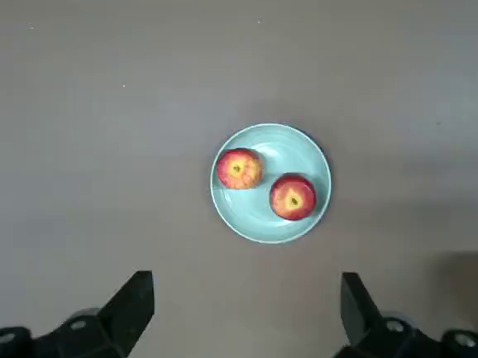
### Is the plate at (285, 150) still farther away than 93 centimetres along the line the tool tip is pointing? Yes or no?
No

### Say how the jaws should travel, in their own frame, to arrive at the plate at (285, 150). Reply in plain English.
In the end effector's own frame, reaching the plate at (285, 150) takes a move of 35 millimetres to the right, 40 millimetres up and 394 millimetres forward.

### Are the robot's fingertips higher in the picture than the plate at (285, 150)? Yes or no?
No.

